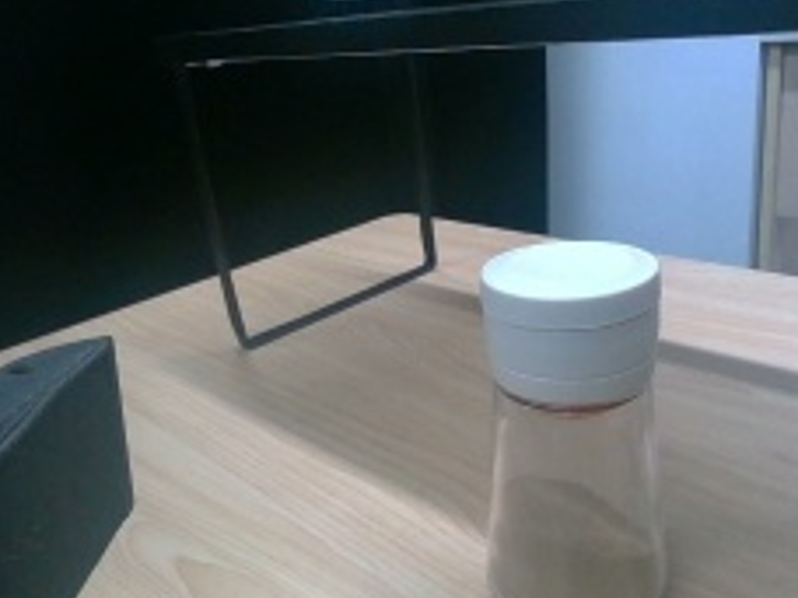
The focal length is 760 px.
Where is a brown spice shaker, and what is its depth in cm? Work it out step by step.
Location: (568, 438)
Opposite edges: (494, 446), (655, 442)
Apparent span = √((655 - 494)² + (446 - 442)²) = 161 px
Physical span ≈ 6.5 cm
Distance from the camera = focal length · physical span / apparent span = 760 · 6.5 / 161 = 30.7 cm
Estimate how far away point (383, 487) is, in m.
0.444
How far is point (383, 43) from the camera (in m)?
0.397
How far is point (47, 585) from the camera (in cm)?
7.8
